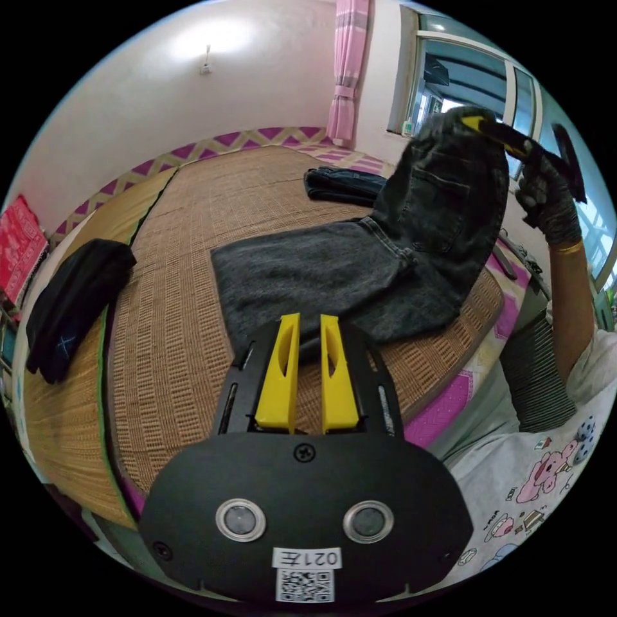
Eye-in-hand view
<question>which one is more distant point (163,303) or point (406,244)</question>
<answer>Point (406,244).</answer>
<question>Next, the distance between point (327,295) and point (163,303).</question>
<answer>Approx. 11.3 inches.</answer>
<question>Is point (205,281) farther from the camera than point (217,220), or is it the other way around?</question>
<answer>Point (217,220).</answer>
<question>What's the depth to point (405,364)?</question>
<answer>Approx. 9.2 inches.</answer>
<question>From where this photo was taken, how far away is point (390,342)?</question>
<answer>Approx. 9.7 inches.</answer>
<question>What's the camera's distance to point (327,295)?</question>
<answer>Approx. 10.3 inches.</answer>
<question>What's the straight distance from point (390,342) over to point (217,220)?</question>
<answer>Approx. 19.2 inches.</answer>
